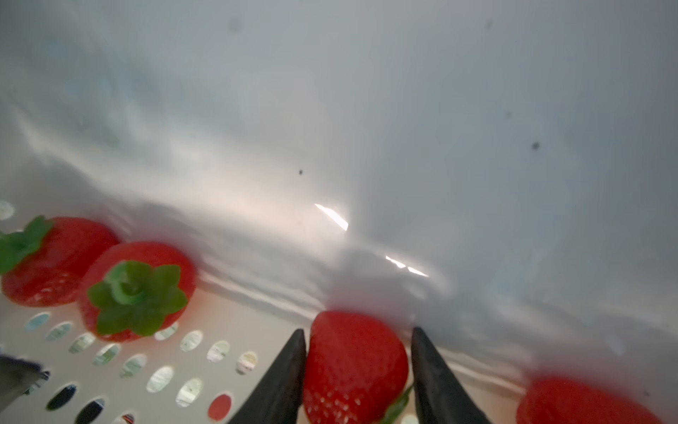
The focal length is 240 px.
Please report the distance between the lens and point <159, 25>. 6.1 cm
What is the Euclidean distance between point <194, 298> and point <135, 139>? 7.8 cm
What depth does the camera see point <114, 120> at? 8.0 cm
